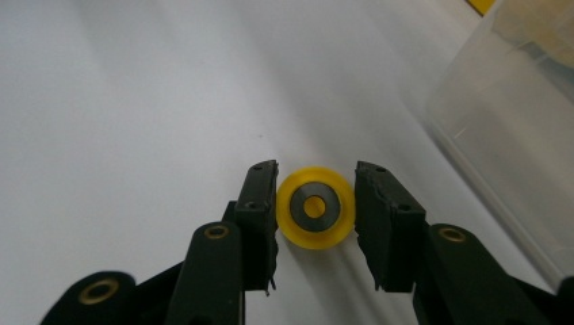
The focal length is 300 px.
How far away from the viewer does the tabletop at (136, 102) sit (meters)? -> Roughly 0.145m.
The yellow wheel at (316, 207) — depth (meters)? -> Roughly 0.091m.
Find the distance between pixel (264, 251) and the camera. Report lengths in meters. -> Roughly 0.069m.
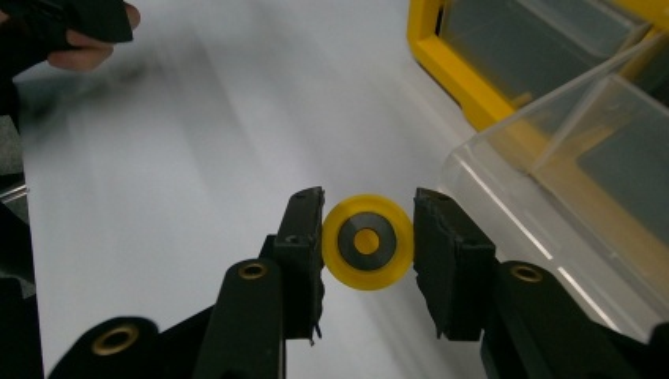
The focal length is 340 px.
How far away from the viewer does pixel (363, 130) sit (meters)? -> Roughly 0.252m.
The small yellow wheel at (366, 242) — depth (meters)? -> Roughly 0.091m.
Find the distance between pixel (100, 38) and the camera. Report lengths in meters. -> Roughly 0.155m.
